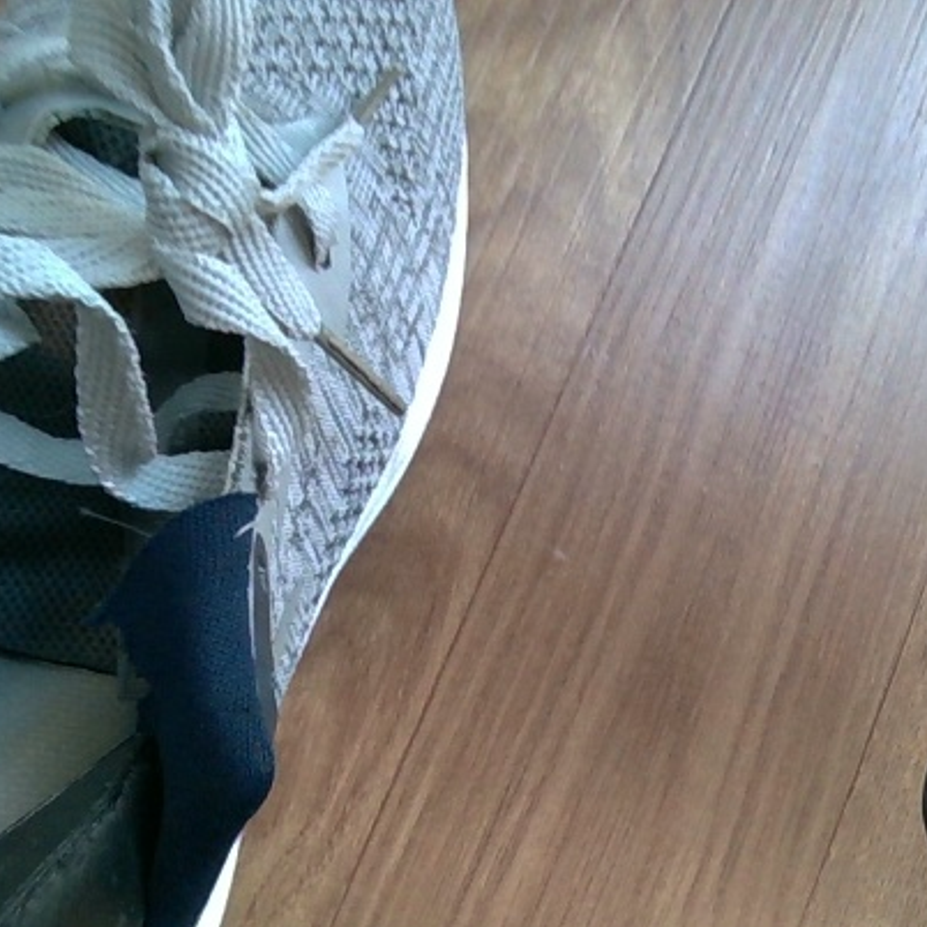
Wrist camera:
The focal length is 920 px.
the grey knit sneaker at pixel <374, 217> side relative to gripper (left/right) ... left
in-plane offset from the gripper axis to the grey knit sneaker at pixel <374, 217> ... left 2.3 centimeters and up 4.5 centimeters
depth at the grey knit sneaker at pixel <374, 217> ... 14.2 centimeters
